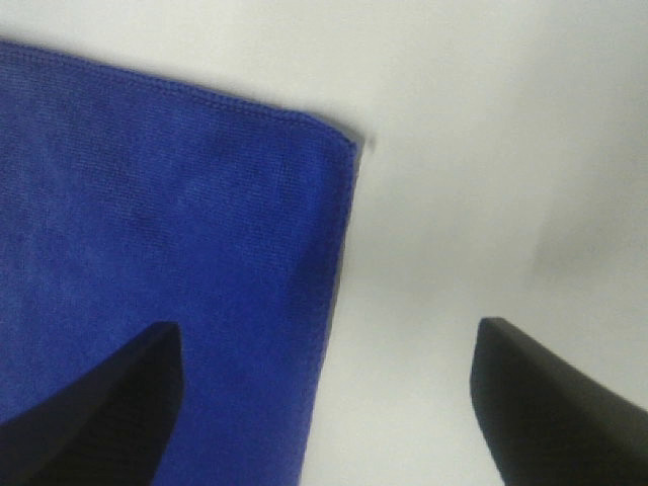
Q: What lateral offset separates the cloth seen at <160, 199> from the gripper's fingertips? A rough figure will do.
A: left: 6 cm
Q: Would moving the gripper 10 cm in its pointing direction leave it still before the cloth seen at <160, 199>?
A: no
